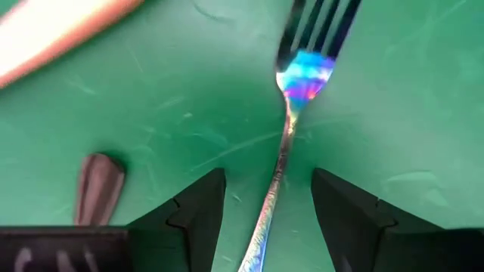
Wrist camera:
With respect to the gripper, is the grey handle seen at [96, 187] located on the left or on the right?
left
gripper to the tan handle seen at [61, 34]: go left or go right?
left
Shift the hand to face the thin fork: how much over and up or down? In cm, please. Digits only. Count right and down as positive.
0.8, -1.1
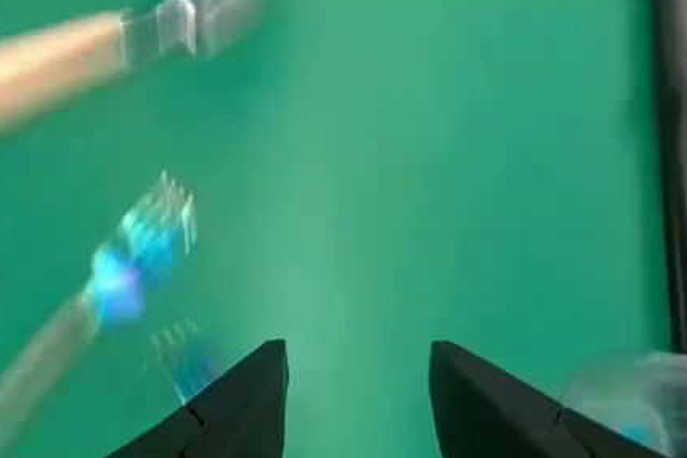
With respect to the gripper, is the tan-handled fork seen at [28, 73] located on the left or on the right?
left
